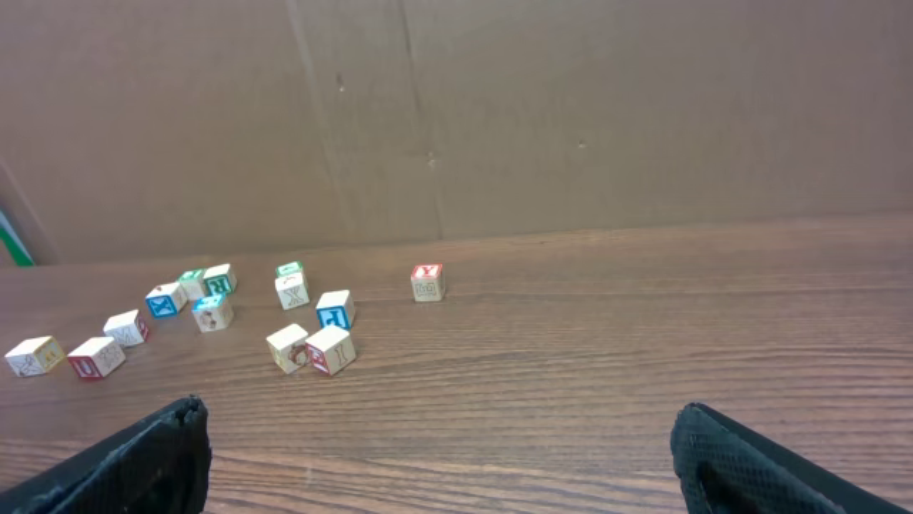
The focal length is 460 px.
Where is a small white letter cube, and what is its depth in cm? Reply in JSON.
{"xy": [287, 341], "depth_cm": 42.5}
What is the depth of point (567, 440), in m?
0.314
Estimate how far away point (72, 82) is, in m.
0.694
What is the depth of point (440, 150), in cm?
60.9
